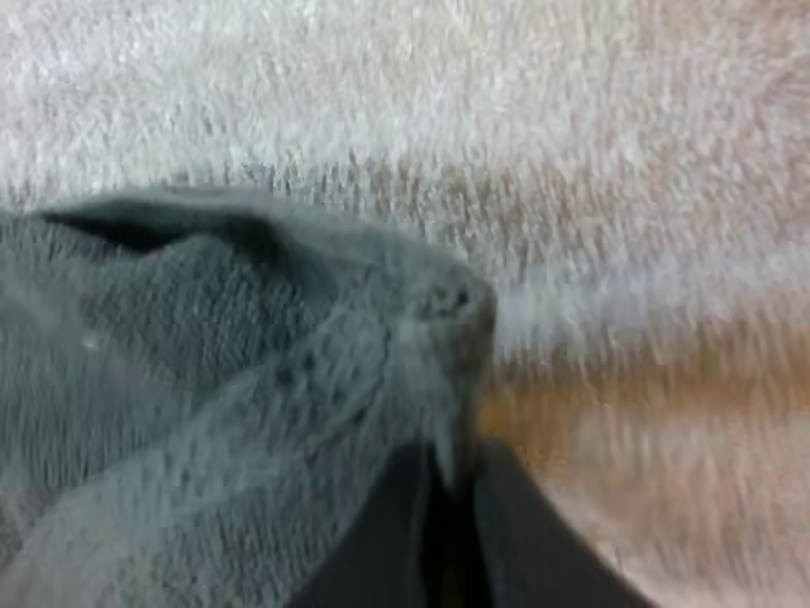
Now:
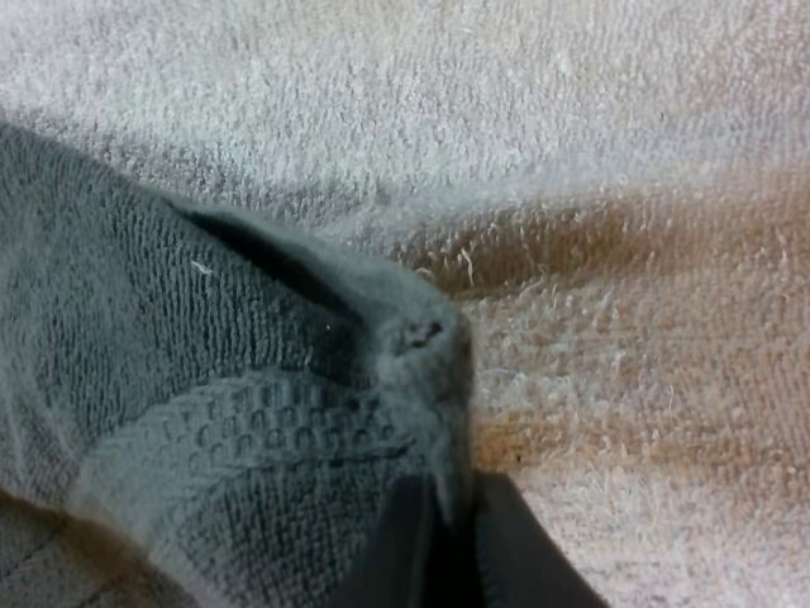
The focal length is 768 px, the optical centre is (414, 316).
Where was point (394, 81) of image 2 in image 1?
[409, 173]
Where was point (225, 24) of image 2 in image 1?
[198, 104]
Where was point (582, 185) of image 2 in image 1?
[663, 307]
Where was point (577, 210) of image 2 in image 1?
[658, 341]
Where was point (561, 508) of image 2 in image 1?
out of view
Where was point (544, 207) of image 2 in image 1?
[613, 335]
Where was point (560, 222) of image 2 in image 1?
[634, 355]
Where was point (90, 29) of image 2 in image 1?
[37, 112]
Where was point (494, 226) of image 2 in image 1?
[546, 359]
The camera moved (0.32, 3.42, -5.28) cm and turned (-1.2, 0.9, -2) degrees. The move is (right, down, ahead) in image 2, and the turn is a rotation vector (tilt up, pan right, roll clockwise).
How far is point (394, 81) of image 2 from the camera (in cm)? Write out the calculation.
Match in image 1: (409, 173)
Lens distortion: small
With the camera's turn undone = (409, 173) rotated by (1.2, -0.9, 2) degrees = (402, 156)
Parallax in y = 156 - 81 = 75 px
Pixels from centre = 156 - 316 = -160 px
Depth = (focal length * move down - pixels from centre * move ahead) / parallax = (768 * 3.42 - (-160) * (-5.28)) / 75 = (2626.56 - 844.8) / 75 = 1781.76 / 75 = 23.8 cm
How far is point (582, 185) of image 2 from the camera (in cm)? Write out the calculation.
Match in image 1: (663, 307)
Lens distortion: small
With the camera's turn undone = (663, 307) rotated by (1.2, -0.9, 2) degrees = (650, 299)
Parallax in y = 299 - 185 = 114 px
Pixels from centre = 299 - 316 = -17 px
Depth = (focal length * move down - pixels from centre * move ahead) / parallax = (768 * 3.42 - (-17) * (-5.28)) / 114 = (2626.56 - 89.76) / 114 = 2536.8 / 114 = 22.3 cm
